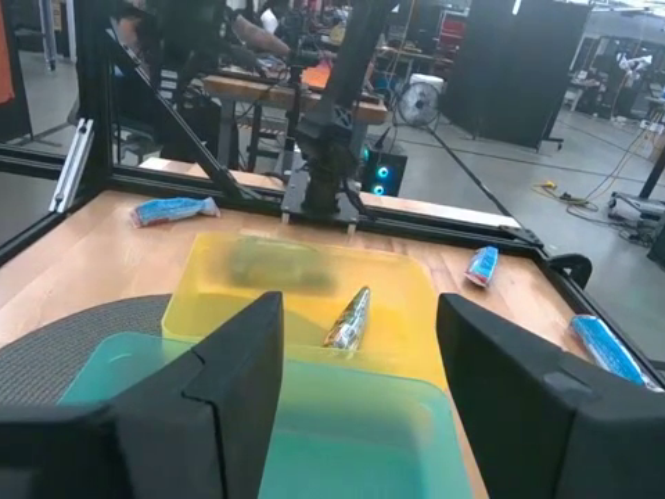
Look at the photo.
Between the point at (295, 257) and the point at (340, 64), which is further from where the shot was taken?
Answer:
the point at (340, 64)
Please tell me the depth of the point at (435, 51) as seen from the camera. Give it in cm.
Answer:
535.8 cm
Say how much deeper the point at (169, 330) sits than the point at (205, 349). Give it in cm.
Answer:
28.1 cm
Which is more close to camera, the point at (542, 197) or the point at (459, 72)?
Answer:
the point at (542, 197)
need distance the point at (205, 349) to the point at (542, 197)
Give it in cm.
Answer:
446.2 cm
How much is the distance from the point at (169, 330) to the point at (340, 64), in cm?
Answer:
47.6 cm
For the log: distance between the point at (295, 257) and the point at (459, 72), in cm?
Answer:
555.2 cm
